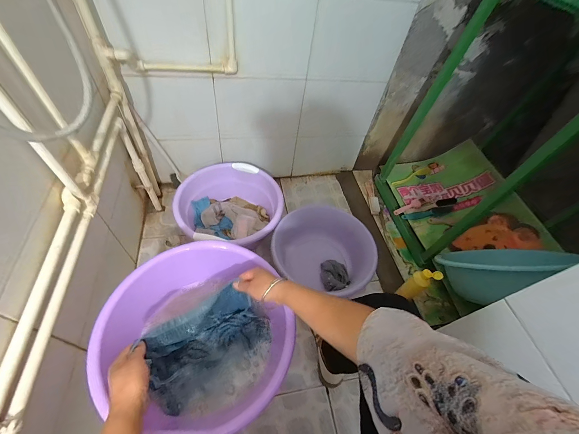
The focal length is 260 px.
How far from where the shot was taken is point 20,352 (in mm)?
422

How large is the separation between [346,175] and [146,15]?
95.2cm

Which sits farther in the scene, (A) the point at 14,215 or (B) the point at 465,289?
(B) the point at 465,289

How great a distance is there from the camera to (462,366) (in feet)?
0.893

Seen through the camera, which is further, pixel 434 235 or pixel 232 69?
pixel 434 235

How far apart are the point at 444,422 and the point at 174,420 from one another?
0.464 meters

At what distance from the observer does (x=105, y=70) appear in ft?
2.439

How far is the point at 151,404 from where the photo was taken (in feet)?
1.614

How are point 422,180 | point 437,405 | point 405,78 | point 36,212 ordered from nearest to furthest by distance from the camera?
1. point 437,405
2. point 36,212
3. point 405,78
4. point 422,180

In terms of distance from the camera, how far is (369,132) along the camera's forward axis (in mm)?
1174

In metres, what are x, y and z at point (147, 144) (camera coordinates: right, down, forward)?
(-0.541, -0.277, 1.010)

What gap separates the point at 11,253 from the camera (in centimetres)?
44.1

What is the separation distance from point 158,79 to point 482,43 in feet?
3.732

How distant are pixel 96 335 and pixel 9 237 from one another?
21.9 cm

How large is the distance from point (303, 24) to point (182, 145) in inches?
24.13

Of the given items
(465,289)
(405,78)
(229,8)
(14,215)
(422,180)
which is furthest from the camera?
(422,180)

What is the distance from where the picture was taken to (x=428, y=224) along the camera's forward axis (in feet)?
3.585

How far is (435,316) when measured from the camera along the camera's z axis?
920mm

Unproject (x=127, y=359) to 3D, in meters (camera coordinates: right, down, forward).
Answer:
(-0.255, 0.223, 0.415)

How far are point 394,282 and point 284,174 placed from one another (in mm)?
674

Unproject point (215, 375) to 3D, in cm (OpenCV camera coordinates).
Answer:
(-15.1, 32.5, 54.4)

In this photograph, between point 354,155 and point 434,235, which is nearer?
point 434,235

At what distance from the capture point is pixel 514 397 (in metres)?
0.226
